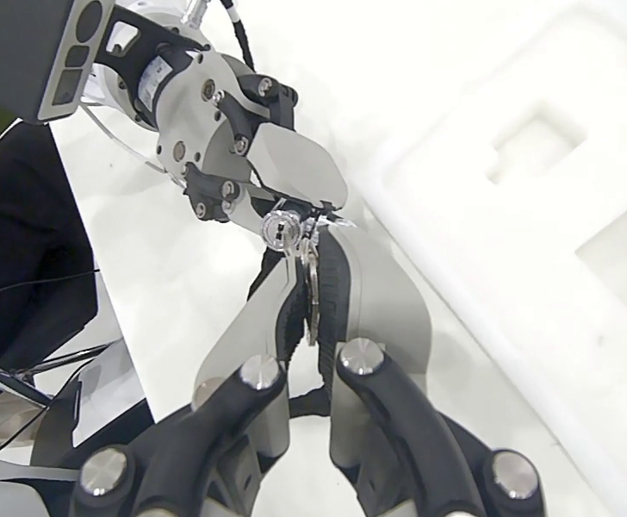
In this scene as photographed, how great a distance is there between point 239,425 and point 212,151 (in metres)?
0.17

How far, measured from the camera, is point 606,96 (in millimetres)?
243

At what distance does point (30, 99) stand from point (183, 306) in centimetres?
26.1

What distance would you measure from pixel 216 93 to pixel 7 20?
0.292 ft

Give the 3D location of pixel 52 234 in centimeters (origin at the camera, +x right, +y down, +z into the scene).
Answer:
(-37.7, -3.3, 58.9)

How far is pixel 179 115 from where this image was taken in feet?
0.76

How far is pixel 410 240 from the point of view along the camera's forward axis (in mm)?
272

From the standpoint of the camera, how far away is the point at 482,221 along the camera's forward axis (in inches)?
10.24

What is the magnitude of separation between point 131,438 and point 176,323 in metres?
0.45

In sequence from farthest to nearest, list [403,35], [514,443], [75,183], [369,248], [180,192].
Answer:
[75,183], [180,192], [403,35], [514,443], [369,248]

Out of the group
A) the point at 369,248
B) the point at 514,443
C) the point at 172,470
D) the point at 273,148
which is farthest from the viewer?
the point at 514,443

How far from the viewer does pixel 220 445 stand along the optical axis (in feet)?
0.24

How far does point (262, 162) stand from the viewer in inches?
7.32

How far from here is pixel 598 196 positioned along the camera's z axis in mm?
236

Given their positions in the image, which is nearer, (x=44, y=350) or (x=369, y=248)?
(x=369, y=248)

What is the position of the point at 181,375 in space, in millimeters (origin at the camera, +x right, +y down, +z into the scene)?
(-129, 112, 392)

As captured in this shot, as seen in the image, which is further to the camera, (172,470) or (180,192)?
(180,192)

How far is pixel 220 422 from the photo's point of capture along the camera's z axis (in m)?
0.08

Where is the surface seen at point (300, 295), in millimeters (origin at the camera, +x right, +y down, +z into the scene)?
(-5, 10, 114)

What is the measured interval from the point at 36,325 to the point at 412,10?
70.4cm

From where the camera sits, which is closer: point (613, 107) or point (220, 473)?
point (220, 473)

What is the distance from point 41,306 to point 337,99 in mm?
585

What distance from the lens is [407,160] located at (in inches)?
11.17
